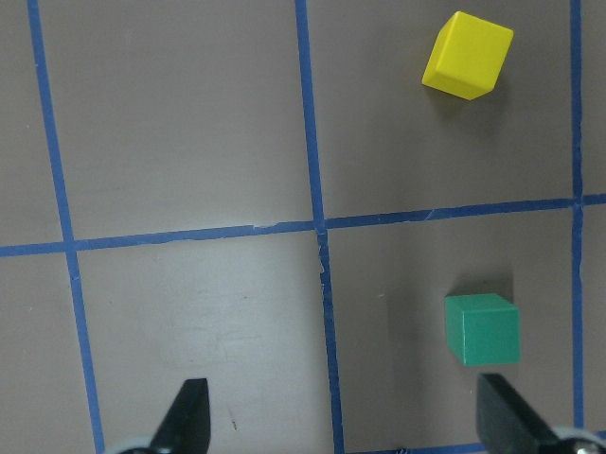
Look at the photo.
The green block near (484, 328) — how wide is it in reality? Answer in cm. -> ~6.5 centimetres
